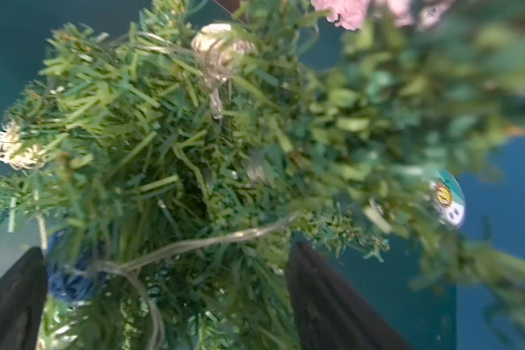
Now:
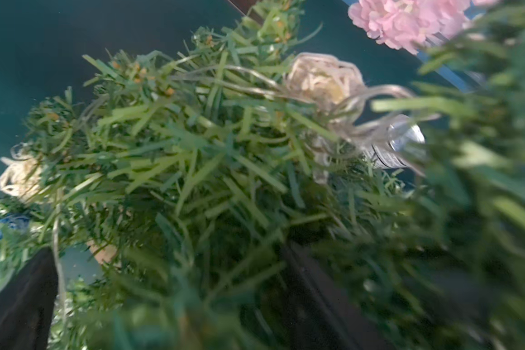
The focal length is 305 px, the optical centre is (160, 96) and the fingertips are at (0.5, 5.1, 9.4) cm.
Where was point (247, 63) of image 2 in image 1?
[153, 30]
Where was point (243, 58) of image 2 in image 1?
[150, 26]
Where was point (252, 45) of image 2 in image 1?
[156, 17]
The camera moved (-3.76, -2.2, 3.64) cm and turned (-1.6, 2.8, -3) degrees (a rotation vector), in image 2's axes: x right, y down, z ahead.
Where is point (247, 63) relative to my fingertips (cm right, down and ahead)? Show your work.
Match in image 1: (153, 30)
Lens distortion: small
With the camera's turn undone = (153, 30) rotated by (1.6, -2.8, 3) degrees = (142, 20)
Shift in x = 142 − 247 = -105 px
Pixels from centre = 142 − 160 = -18 px
Depth = (focal length × move right − pixels from centre × move ahead) / shift = (305 × (-3.76) − (-18) × 3.64) / (-105) = (-1146.8 − (-65.52)) / (-105) = -1081.28 / (-105) = 10.3 cm
Right of the camera = (x − centre x) × depth / focal length = (247 − 160) × 10.3 / 305 = 2.9 cm
Down from the camera = (y − centre y) × depth / focal length = (63 − 96) × 10.3 / 305 = -1.1 cm
Offset = (right, down, depth) − fingertips = (2.9, -1.1, 10.3) − (0.5, 5.1, 9.4) = (2.4, -6.2, 0.9) cm
If I closed now, would that point be between the fingertips? no
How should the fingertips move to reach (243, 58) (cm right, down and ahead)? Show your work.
Match in image 1: (150, 26)
Lens distortion: small
With the camera's turn undone = (150, 26) rotated by (1.6, -2.8, 3) degrees = (139, 16)
Shift in x = 139 − 243 = -104 px
Pixels from centre = 139 − 160 = -21 px
Depth = (focal length × move right − pixels from centre × move ahead) / shift = (305 × (-3.76) − (-21) × 3.64) / (-104) = (-1146.8 − (-76.44)) / (-104) = -1070.36 / (-104) = 10.3 cm
Right of the camera = (x − centre x) × depth / focal length = (243 − 160) × 10.3 / 305 = 2.8 cm
Down from the camera = (y − centre y) × depth / focal length = (58 − 96) × 10.3 / 305 = -1.3 cm
Offset = (right, down, depth) − fingertips = (2.8, -1.3, 10.3) − (0.5, 5.1, 9.4) = (2.3, -6.4, 0.9) cm
If I closed now, would that point be between the fingertips? no
